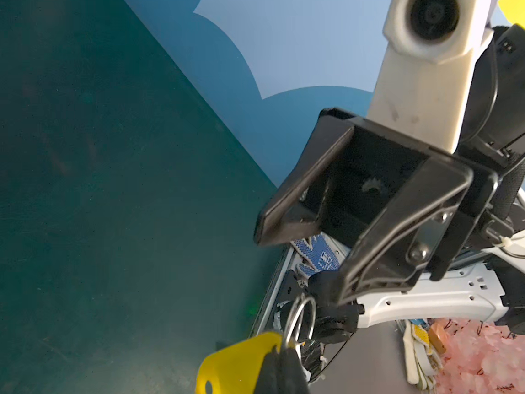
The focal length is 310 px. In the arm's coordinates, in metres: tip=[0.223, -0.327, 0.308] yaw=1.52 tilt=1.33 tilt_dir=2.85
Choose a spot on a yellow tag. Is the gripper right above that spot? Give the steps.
Yellow tag: pixel (229, 369)
Spot straight below the gripper: (249, 379)
Offset right in the image ≈ -0.005 m
Offset up in the image ≈ 0.003 m
Image right, in the arm's axes = (cos(yaw), sin(yaw)) = (cos(1.52), sin(1.52)) = (0.051, 0.999)
Image up, in the arm's axes = (-sin(yaw), cos(yaw)) = (-0.999, 0.051)
Move = offset right * image right + offset up * image up = -0.005 * (0.051, 0.999) + 0.003 * (-0.999, 0.051) = (-0.003, -0.005) m
Goal = tip + move = (0.223, -0.327) + (-0.003, -0.005) = (0.220, -0.332) m
Distance to move = sqrt((-0.003)^2 + (-0.005)^2) = 0.006 m
Lined up (within 0.02 m)? 0.006 < 0.02, so yes
